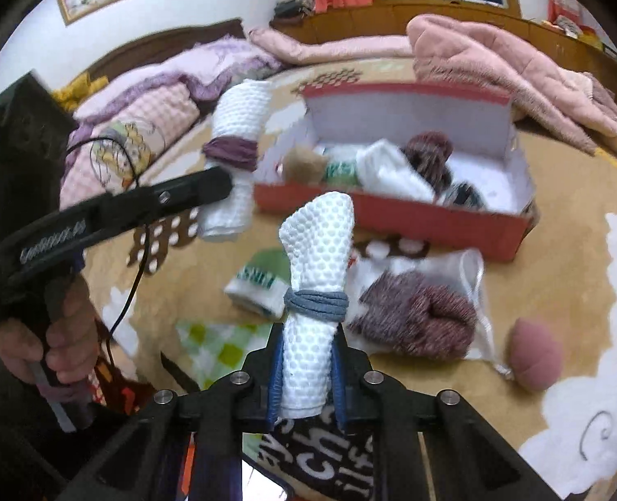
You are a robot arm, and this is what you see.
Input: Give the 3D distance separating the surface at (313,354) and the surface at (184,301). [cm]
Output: 20.2 cm
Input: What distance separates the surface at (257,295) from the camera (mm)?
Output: 191 mm
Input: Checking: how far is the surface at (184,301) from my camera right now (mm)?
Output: 243 mm
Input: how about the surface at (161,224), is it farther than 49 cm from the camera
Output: no
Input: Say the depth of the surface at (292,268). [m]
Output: 0.120 m
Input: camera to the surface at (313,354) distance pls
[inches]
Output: 3.7 in
